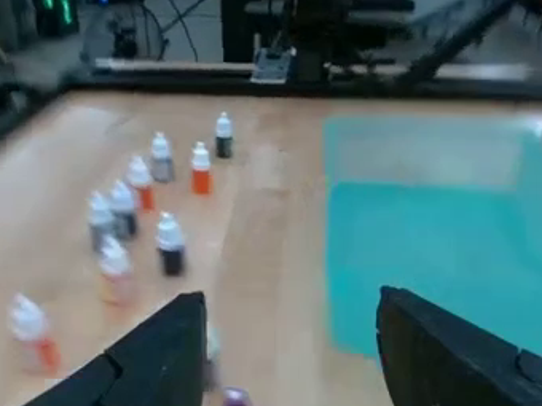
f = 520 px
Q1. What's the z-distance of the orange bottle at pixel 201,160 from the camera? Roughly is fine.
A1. Looks like 19 inches.

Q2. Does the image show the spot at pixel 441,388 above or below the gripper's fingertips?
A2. The spot at pixel 441,388 appears below the gripper's fingertips in the image.

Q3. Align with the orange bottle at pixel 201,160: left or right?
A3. I'm going with left.

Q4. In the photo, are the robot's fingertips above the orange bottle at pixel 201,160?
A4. No.

